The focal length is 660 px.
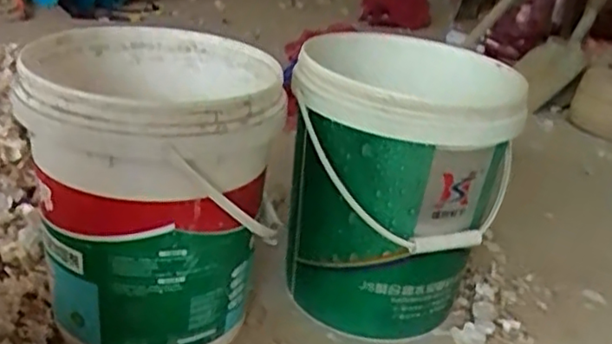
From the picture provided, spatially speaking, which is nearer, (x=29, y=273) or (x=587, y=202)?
(x=29, y=273)

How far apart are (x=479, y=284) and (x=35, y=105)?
0.67m

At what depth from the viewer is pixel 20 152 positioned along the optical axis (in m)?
1.07

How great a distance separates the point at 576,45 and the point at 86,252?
140.0cm

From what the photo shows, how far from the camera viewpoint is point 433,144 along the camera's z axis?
71.9 centimetres

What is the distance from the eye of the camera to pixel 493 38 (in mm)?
2227

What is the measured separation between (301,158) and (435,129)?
23.0cm

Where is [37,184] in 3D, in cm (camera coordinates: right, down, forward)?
(-44.1, 2.0, 108.5)

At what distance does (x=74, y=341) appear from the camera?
2.663ft

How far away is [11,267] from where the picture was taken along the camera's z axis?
0.89 m

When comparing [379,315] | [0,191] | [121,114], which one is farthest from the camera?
[0,191]

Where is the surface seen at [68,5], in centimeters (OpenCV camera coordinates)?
(-78.7, -55.0, 219.9)

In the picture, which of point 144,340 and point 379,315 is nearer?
point 144,340

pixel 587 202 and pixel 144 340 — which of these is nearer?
pixel 144 340

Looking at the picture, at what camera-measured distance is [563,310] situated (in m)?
1.01

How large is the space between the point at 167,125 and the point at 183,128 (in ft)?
0.05

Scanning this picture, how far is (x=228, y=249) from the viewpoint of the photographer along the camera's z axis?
0.77 meters

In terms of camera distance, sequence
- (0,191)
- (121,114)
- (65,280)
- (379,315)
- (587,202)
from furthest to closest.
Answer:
(587,202), (0,191), (379,315), (65,280), (121,114)

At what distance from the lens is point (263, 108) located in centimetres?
72.2

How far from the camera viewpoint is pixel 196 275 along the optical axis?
74.9 centimetres

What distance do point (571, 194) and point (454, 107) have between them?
0.73 metres

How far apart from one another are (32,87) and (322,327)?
1.579ft

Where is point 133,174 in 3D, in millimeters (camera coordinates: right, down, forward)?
(-172, 3, 659)
